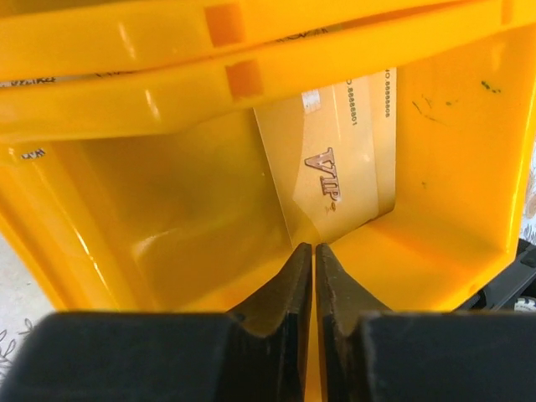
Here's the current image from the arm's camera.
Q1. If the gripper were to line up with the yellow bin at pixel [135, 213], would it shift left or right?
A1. left

